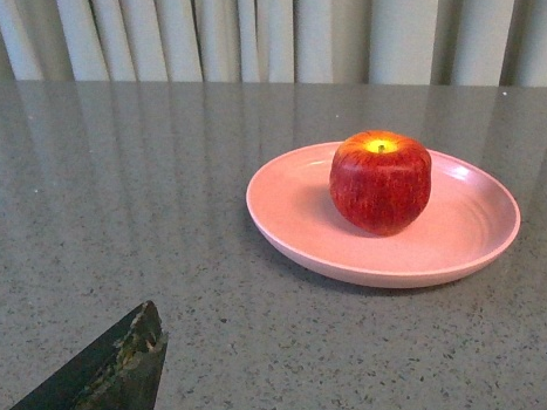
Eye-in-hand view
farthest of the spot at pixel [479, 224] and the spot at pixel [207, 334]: The spot at pixel [479, 224].
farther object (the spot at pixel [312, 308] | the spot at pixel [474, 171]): The spot at pixel [474, 171].
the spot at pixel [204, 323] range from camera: 263 millimetres.
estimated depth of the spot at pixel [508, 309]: 265 millimetres.
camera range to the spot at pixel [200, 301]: 279 millimetres.
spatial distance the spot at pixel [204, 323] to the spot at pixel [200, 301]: 19 millimetres.
